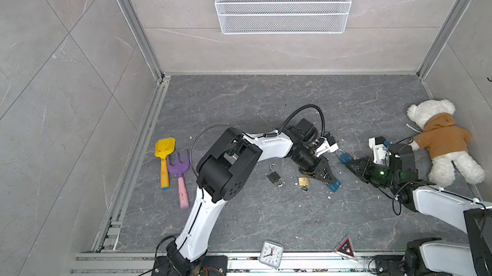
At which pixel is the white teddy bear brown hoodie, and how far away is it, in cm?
(445, 142), 94.7 cm
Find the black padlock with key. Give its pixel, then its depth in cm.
(274, 177), 91.7 cm
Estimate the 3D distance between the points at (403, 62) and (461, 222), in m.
0.859
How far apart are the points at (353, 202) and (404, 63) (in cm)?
69.5
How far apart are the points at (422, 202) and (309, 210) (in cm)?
34.6
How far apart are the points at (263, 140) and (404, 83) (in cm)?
83.7
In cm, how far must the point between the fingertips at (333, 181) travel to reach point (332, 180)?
1.3
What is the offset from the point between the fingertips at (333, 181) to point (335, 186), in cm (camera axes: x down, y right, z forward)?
1.5, 0.6, -0.7
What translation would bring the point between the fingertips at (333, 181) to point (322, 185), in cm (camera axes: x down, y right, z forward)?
1.9, -2.9, 2.2
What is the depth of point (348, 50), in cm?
117.9
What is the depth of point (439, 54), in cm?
116.2
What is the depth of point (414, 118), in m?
1.037
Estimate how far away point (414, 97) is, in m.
1.159
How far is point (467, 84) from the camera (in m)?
0.984
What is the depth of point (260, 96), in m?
1.157
